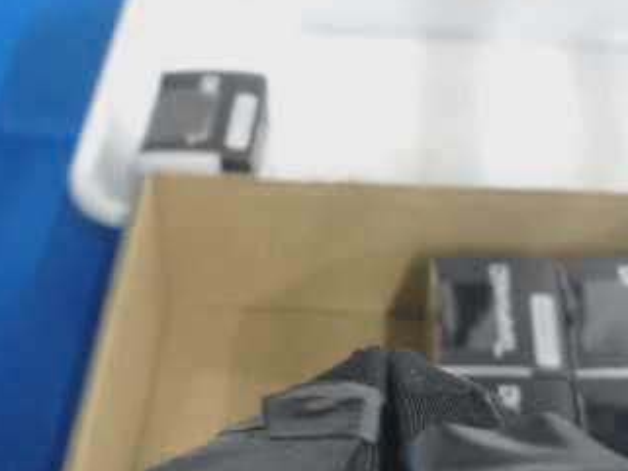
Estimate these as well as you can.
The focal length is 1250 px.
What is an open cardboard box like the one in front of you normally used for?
It is normally used for holding, storing or shipping items.
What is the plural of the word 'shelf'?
Shelves
What's the camera depth reading for the tray seen at (447, 65)?
About 63 cm
What depth does the camera see the point at (261, 354) at?
About 48 cm
What's the camera's distance to the point at (98, 92)?
About 55 cm
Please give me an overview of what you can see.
An open cardboard box is in front of me, with several small dark boxes with white labels packed at its right side. Behind it is a white surface or tray with another small dark box on it, and there is a blue area at the left. The dark gripper is visible at the bottom, and the picture is rather blurry.
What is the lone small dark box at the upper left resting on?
A white tray or surface
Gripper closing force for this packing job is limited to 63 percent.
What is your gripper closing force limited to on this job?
63 percent
